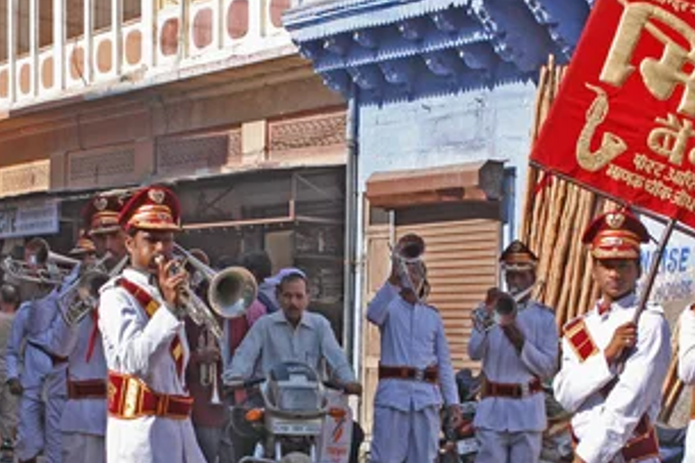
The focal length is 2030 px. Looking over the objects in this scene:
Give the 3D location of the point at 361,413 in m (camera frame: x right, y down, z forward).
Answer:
(0.15, 2.03, 22.57)

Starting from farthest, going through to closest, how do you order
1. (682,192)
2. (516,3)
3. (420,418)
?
(516,3) > (420,418) > (682,192)

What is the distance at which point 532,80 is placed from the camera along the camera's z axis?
20852 millimetres

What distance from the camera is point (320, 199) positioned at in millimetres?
24290

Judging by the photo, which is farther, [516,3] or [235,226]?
[235,226]

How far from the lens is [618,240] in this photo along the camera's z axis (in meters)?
8.52

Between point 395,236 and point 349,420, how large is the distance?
936 centimetres

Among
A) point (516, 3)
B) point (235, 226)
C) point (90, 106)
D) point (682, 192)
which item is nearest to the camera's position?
point (682, 192)

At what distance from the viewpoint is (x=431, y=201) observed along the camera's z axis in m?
22.1

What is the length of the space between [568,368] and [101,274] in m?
2.61

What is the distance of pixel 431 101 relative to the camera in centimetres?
2253

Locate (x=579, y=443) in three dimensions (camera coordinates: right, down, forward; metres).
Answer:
(0.96, 0.88, 8.39)

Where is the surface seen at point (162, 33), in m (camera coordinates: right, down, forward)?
(-2.59, -2.78, 28.47)

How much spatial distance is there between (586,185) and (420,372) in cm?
511

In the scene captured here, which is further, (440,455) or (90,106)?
(90,106)

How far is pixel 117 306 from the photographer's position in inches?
338

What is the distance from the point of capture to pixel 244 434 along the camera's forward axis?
13502mm

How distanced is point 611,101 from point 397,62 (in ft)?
44.4

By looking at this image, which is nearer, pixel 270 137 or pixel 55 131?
pixel 270 137

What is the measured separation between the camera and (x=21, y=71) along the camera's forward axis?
33411 millimetres

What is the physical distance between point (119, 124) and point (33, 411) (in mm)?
16394

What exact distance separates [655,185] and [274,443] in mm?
4009

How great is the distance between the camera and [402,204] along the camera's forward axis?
889 inches
